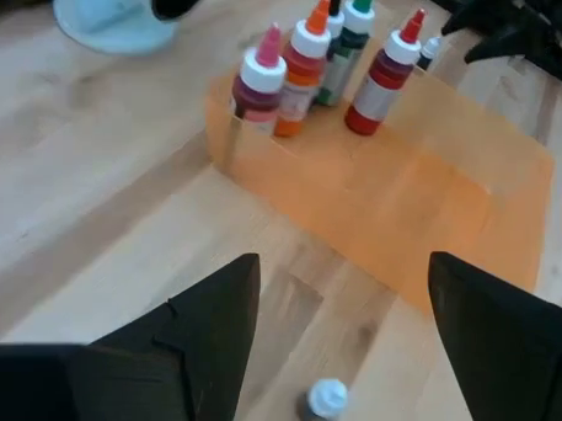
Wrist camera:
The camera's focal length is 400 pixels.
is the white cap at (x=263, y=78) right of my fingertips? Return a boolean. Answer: false
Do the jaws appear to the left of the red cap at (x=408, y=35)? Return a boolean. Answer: true
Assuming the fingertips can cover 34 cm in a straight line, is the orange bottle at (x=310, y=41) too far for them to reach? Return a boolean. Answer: false
